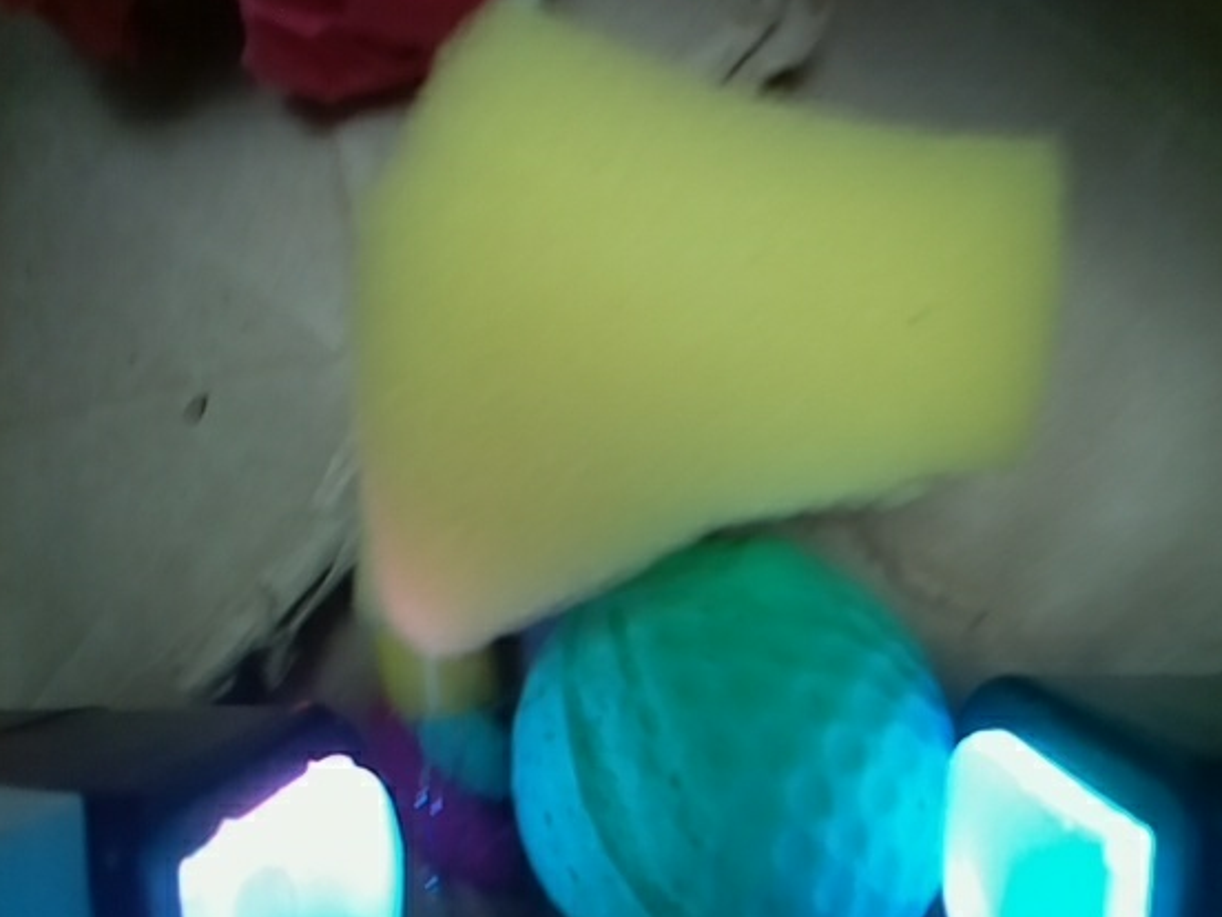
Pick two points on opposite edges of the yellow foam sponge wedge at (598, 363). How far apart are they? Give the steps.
True span: about 4.9 cm
Edge pixels: (359, 301), (984, 465)
Span in pixels = sqrt((984 - 359)^2 + (465 - 301)^2) = 646 px
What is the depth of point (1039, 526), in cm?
8.3
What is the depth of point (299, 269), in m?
0.080
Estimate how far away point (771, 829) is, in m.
0.058
